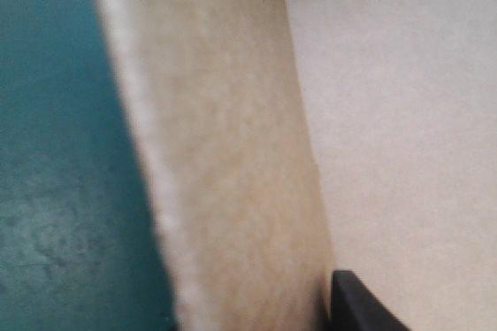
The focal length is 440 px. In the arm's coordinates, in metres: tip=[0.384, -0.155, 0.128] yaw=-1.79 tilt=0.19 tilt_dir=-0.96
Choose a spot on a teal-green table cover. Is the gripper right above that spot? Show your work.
Teal-green table cover: at (71, 176)
Where the gripper would land: (267, 247)
Gap right in the image ~ -0.066 m
Gap up in the image ~ 0.031 m
Image right, in the arm's axes = (cos(yaw), sin(yaw)) = (cos(-1.79), sin(-1.79)) = (-0.217, -0.976)
Image up, in the arm's axes = (-sin(yaw), cos(yaw)) = (0.976, -0.217)
Move = gap right * image right + gap up * image up = -0.066 * (-0.217, -0.976) + 0.031 * (0.976, -0.217) = (0.045, 0.058) m
Goal = tip + move = (0.384, -0.155) + (0.045, 0.058) = (0.429, -0.097) m
Length of the move = sqrt(0.045**2 + 0.058**2) = 0.073 m
Lined up (within 0.02 m)? 0.073 >= 0.02, so no
